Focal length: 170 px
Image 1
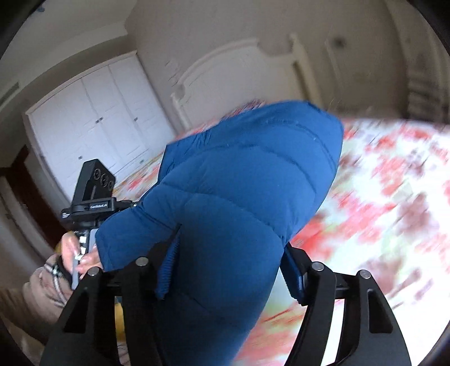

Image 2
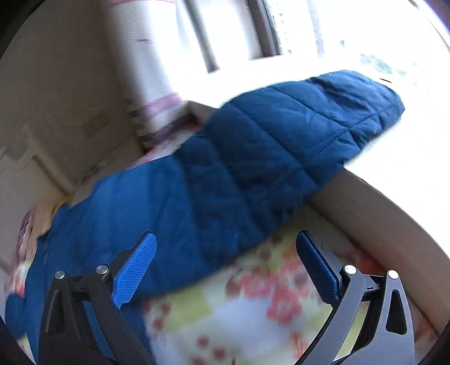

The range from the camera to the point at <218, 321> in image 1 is seven centimetres.
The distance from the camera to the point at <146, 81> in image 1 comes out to one hundred eighty-nine centimetres.
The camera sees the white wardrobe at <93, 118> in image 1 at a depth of one hundred fifty-one centimetres.
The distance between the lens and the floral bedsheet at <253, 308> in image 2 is twelve centimetres.
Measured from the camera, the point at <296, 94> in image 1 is one hundred centimetres away.
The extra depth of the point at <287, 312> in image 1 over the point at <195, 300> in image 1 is five centimetres.
